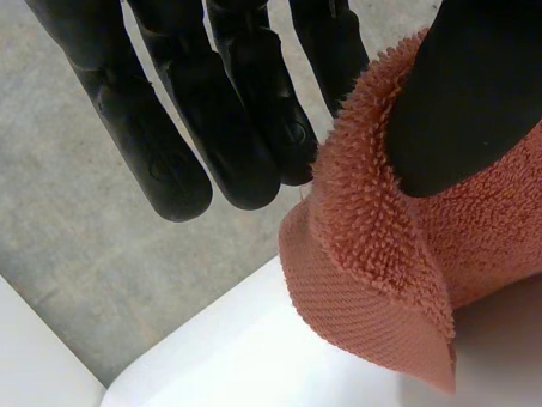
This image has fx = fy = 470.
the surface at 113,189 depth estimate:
61.3 centimeters
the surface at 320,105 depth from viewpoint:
63.3 centimeters
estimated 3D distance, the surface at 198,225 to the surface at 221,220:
3.2 centimeters
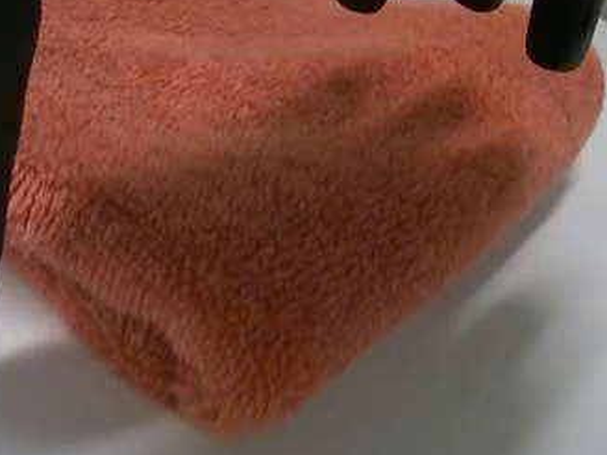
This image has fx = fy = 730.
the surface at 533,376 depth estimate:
27.5 centimeters
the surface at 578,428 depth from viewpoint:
26.2 centimeters
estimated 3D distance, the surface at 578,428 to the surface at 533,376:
2.5 centimeters
